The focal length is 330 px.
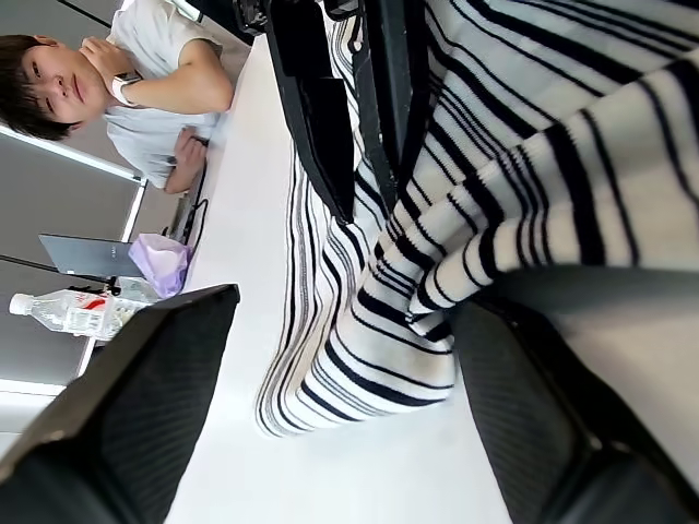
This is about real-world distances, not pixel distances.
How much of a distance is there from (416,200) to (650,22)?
0.066 m

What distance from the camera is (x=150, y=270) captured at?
2.019 feet

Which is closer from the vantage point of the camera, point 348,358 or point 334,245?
point 348,358

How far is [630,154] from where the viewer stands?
0.225 ft

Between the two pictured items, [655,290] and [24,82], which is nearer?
[655,290]

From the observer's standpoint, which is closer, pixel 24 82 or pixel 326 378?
pixel 326 378

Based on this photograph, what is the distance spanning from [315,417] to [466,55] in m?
0.135

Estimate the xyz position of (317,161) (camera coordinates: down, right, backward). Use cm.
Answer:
(-4.7, -1.4, -13.1)

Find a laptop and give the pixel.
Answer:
[87, 255]

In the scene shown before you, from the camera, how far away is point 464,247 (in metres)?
0.085

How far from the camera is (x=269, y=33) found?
0.403ft

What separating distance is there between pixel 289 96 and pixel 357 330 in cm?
9.3

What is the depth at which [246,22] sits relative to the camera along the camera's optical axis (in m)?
0.140

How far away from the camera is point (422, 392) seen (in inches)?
3.74

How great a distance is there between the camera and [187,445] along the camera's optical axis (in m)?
0.072

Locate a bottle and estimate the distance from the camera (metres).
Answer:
[67,312], 0.530 metres

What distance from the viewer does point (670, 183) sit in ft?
0.213

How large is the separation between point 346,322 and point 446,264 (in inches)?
1.47

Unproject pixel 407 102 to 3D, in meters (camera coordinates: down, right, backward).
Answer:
(-0.055, 0.017, -0.101)
